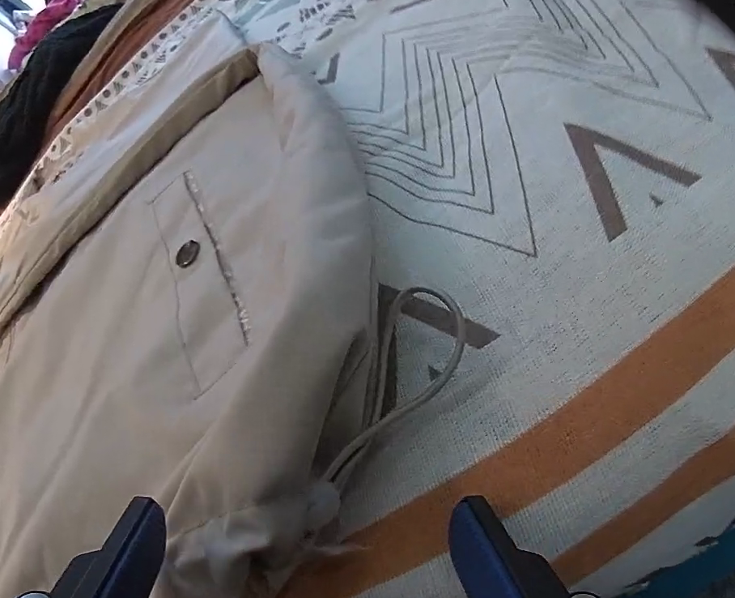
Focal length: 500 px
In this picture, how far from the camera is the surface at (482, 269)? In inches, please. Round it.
approximately 6in
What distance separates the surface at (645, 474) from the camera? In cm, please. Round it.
approximately 10cm
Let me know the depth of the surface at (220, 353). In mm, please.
approximately 177mm
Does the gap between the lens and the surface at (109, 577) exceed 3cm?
yes
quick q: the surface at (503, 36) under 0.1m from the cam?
no
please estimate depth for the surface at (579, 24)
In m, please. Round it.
approximately 0.18m
